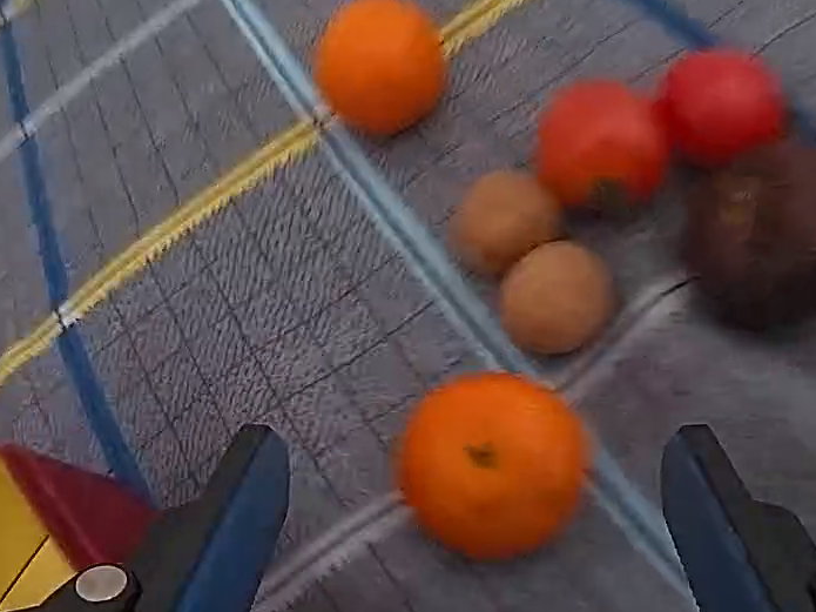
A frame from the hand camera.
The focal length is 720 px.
How about the tangerine at (491, 452), does it exceed 2 cm across?
(A) No
(B) Yes
(B)
Along the viewing direction, how far away is the dark brown fruit at (771, 220)?
(A) 23.8 cm
(B) 8.6 cm
(C) 14.3 cm
(D) 39.7 cm
(C)
What is the distance between the camera and the tangerine at (491, 452)?
(A) 13.2 cm
(B) 4.1 cm
(C) 7.4 cm
(A)
